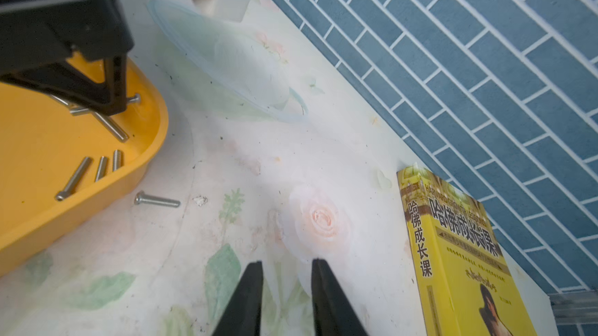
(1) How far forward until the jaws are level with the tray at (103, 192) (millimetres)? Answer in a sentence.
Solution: The remaining forward travel before the fingers are even with the tray at (103, 192) is 48 millimetres.
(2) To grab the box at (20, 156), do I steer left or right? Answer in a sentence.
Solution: To bring the tool in line with the box at (20, 156), nudge it left.
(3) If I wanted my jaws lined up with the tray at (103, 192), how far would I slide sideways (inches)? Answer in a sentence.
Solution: The horizontal offset in the image from the tool tip to the tray at (103, 192) is 4.3 inches to the left.
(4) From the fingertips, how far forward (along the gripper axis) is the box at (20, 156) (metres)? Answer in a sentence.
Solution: The axial distance from the jaws to the box at (20, 156) is 0.084 metres.
